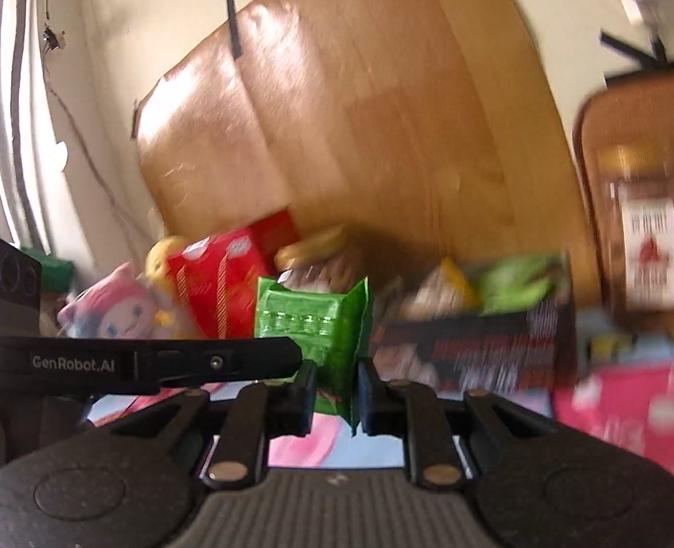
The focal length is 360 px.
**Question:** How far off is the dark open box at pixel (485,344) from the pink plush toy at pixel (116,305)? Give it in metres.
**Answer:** 0.495 m

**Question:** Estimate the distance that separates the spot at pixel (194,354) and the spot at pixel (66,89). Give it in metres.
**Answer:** 0.921 m

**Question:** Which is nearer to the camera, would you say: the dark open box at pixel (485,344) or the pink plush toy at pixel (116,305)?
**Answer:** the dark open box

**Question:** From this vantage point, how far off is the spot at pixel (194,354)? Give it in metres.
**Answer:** 0.118 m

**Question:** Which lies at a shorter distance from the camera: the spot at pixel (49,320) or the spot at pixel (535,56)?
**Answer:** the spot at pixel (535,56)

